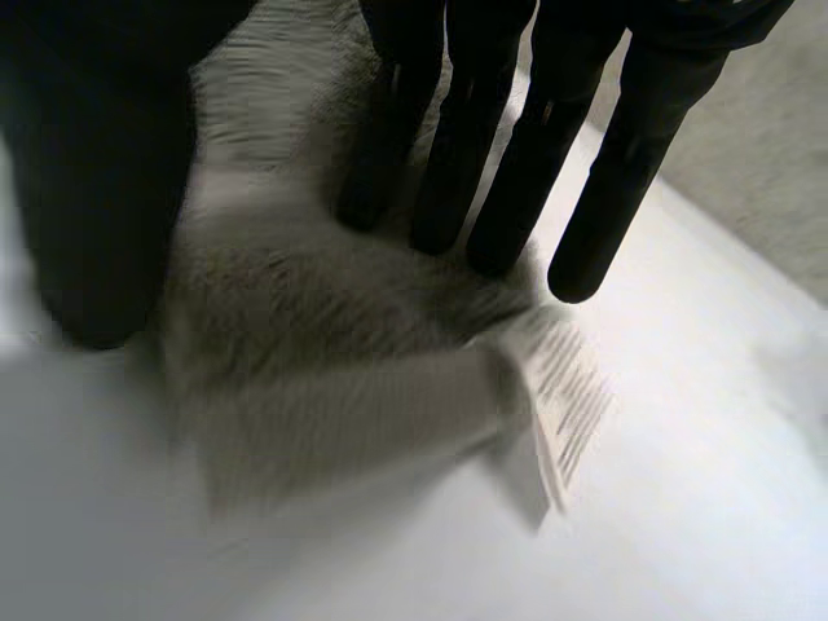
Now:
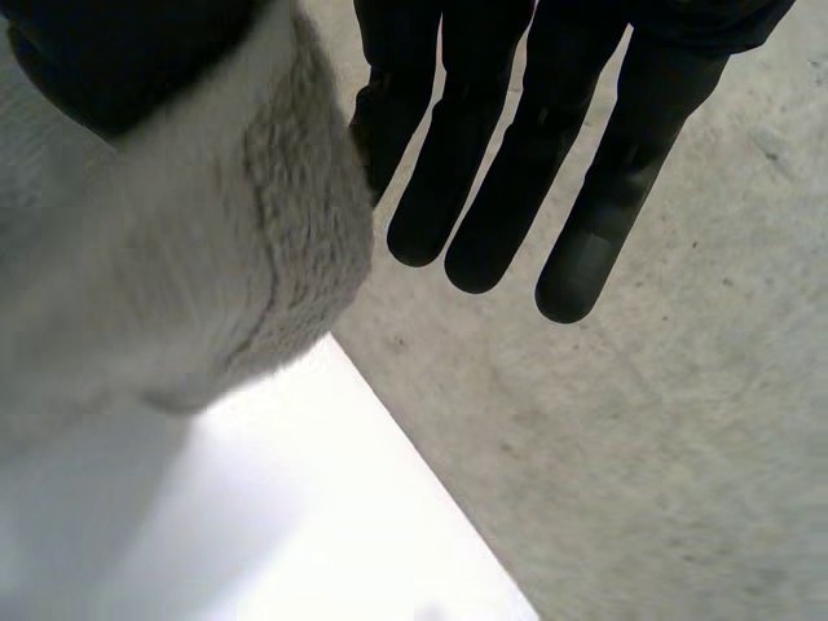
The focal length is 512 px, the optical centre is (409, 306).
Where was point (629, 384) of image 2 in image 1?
out of view
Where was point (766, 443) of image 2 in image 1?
out of view
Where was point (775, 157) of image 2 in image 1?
out of view
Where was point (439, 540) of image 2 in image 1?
[766, 280]
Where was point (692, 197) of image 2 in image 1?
out of view
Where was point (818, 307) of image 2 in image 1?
out of view
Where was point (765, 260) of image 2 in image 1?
out of view
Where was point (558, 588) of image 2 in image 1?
out of view
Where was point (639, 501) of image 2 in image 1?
out of view
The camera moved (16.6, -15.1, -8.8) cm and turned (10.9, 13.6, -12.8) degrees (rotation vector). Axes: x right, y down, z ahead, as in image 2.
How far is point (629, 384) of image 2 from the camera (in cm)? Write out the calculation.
In image 1: out of view, so can't triangulate
Depth ≈ 63.0 cm
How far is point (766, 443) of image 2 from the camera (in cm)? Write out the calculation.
In image 1: out of view, so can't triangulate
Depth ≈ 58.6 cm
